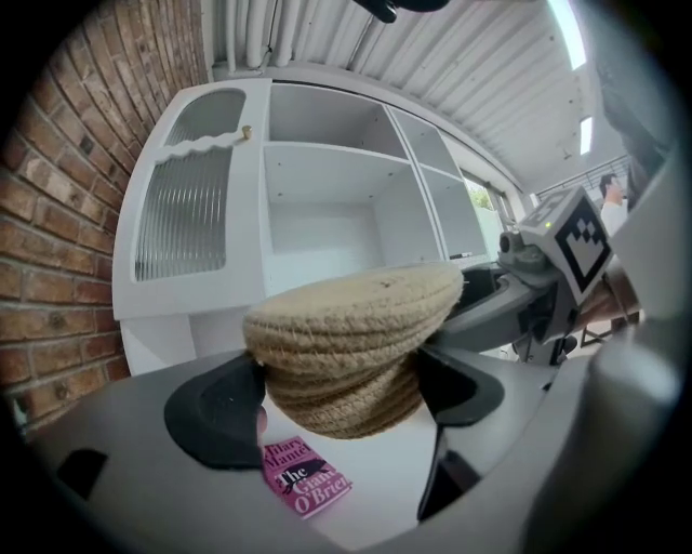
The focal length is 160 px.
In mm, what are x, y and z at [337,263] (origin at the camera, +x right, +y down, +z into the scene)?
(-28, -37, 544)

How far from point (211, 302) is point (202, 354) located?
42.4cm

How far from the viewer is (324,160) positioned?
348mm

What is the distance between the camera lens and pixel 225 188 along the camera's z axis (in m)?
0.22

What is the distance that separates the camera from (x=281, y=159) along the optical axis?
1.030 feet

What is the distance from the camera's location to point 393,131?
1.383 feet

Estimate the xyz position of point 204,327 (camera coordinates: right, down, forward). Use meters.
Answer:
(-0.464, 0.174, 0.424)

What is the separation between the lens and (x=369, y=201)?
0.59m

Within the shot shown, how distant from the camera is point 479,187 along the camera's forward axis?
2077mm

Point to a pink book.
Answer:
(305,483)

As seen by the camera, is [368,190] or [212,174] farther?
[368,190]

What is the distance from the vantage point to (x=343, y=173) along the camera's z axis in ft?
1.34

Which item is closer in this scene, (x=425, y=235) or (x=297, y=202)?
(x=425, y=235)

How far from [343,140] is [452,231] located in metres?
0.60

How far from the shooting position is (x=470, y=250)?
52.6 centimetres

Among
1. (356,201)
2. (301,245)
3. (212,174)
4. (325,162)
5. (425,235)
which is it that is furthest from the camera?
(356,201)

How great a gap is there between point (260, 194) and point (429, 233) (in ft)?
1.29

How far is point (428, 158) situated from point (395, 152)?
31.1cm
